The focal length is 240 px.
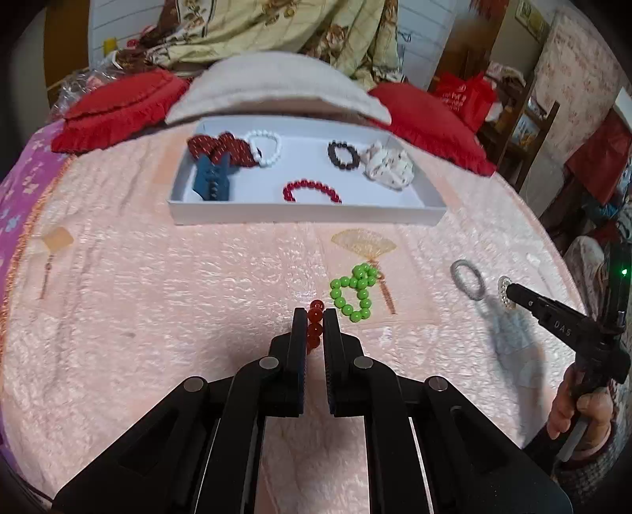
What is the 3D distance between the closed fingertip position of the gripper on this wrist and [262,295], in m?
0.083

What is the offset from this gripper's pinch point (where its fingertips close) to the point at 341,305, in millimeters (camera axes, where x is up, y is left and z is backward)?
(-5, -25, -77)

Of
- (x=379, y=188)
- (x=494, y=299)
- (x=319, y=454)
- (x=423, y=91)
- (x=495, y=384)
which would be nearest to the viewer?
(x=319, y=454)

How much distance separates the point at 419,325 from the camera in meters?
0.213

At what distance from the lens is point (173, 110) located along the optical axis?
32.8 centimetres

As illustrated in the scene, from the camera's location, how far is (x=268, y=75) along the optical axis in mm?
346

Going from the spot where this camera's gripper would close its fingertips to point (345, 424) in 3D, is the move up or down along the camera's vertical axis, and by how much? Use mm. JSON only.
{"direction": "down", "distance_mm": 89}

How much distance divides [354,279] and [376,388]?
16.0 cm

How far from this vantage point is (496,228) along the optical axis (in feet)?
1.154

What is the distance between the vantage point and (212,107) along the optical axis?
0.343m

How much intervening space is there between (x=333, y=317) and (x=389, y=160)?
0.998 feet

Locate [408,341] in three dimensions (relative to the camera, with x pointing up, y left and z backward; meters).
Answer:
(-0.075, -0.088, -0.201)

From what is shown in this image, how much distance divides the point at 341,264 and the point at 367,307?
1.98 inches

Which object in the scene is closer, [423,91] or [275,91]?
[275,91]

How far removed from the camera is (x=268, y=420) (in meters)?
0.144

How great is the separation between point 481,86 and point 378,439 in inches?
55.78

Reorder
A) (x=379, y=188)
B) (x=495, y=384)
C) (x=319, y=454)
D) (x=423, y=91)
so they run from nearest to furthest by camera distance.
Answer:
(x=319, y=454) → (x=495, y=384) → (x=379, y=188) → (x=423, y=91)

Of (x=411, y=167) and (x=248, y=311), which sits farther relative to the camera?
(x=411, y=167)

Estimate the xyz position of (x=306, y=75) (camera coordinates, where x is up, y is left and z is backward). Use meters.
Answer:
(0.338, 0.011, -0.358)

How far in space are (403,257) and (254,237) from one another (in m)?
0.163

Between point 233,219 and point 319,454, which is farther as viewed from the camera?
point 233,219

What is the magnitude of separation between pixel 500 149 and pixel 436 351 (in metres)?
1.178

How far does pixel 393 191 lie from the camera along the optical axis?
1.082 ft

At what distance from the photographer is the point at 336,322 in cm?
10.8

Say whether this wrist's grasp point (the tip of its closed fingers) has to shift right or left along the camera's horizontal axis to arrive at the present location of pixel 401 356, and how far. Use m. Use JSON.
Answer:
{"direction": "right", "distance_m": 0.078}

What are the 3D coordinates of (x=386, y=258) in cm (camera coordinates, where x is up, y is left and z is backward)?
(0.0, -8.0, -25.4)

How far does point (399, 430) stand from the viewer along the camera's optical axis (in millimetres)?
49
